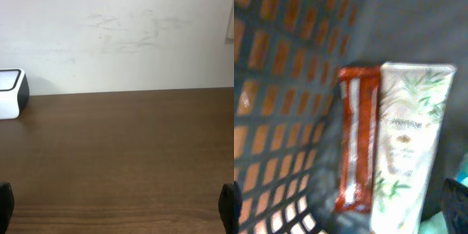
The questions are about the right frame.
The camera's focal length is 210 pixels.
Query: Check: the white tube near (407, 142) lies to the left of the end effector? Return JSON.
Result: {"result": false}
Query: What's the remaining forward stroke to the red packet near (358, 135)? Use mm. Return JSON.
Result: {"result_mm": 142}
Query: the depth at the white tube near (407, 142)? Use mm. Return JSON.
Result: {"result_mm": 221}
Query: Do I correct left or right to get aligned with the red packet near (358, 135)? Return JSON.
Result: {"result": "right"}
